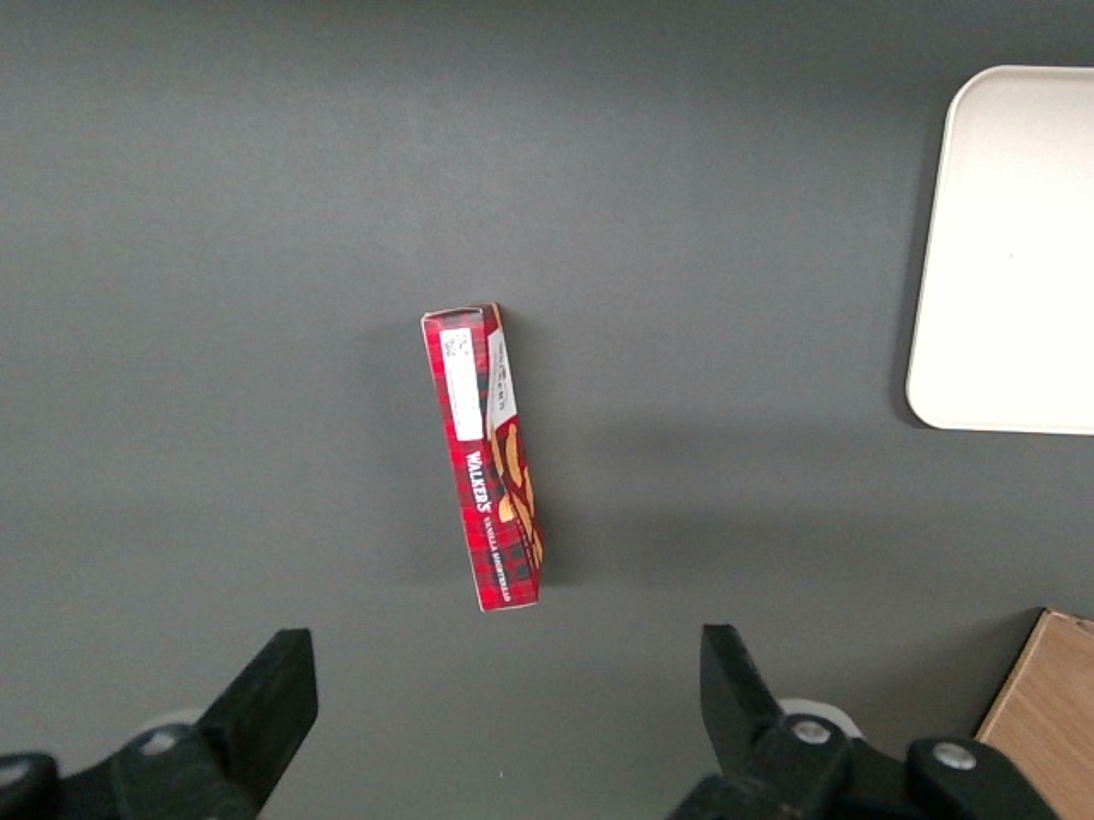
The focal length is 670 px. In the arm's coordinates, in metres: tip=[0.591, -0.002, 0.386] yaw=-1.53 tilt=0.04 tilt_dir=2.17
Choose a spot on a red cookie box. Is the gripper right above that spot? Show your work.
Red cookie box: pixel (488, 458)
Spot straight below the gripper: (551, 394)
Offset right in the image ≈ -0.039 m
Offset up in the image ≈ -0.026 m
Image right, in the arm's axes = (cos(yaw), sin(yaw)) = (cos(-1.53), sin(-1.53)) = (0.041, -0.999)
Image up, in the arm's axes = (-sin(yaw), cos(yaw)) = (0.999, 0.041)
Move = offset right · image right + offset up · image up = -0.039 · (0.041, -0.999) + (-0.026) · (0.999, 0.041) = (-0.028, 0.038) m
Target = tip + move = (0.591, -0.002) + (-0.028, 0.038) = (0.563, 0.036) m
Distance to move = √((-0.028)² + 0.038²) = 0.047 m
Lined up (within 0.02 m)? 0.047 ≥ 0.02, so no
